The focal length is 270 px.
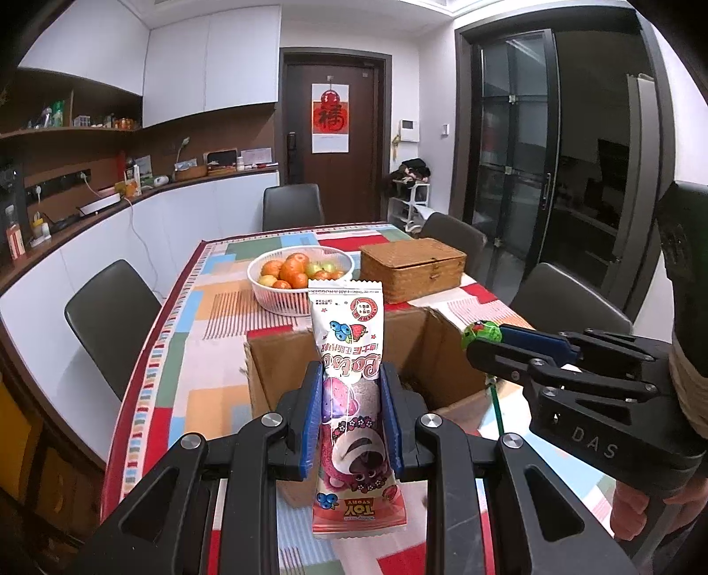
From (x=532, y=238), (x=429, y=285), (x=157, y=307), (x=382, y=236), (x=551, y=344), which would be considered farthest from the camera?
(x=532, y=238)

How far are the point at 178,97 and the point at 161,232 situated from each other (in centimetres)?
98.2

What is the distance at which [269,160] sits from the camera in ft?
6.122

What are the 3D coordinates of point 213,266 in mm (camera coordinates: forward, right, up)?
(827, -461, 114)

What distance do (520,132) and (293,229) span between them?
148.0 centimetres

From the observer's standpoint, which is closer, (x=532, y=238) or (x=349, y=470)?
(x=349, y=470)

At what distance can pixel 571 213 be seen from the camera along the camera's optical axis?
2.339 m

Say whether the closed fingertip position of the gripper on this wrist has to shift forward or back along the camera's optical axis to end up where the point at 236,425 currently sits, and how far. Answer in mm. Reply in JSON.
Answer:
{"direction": "forward", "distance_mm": 213}

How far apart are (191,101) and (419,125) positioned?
1914mm

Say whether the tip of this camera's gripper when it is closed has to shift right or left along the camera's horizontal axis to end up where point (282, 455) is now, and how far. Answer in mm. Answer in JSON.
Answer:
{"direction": "left", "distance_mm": 21}

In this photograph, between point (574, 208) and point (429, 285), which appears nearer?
point (429, 285)

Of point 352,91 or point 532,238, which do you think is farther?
point 352,91

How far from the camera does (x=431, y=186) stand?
2.126 meters

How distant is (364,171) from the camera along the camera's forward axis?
2.363 m

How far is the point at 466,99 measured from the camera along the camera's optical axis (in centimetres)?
144.9

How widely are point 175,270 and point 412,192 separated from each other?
2.001m

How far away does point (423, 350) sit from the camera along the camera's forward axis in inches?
14.61

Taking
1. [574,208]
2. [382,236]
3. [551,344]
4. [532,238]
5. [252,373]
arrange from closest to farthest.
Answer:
[551,344] → [252,373] → [382,236] → [532,238] → [574,208]

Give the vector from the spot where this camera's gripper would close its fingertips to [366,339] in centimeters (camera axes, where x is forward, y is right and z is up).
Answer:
(0.4, 0.8, 1.6)

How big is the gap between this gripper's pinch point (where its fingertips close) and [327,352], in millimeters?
15

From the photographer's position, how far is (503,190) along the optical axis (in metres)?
1.500

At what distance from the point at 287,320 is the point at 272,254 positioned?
0.803ft

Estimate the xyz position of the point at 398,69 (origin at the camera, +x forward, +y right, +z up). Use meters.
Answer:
(1.749, 0.420, 2.071)

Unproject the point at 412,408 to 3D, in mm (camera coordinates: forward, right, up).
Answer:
(95, 23, -40)

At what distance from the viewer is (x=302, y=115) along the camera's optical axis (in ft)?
6.342

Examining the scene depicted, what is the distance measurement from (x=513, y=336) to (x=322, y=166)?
2.446 metres

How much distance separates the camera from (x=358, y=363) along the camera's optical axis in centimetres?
12.8
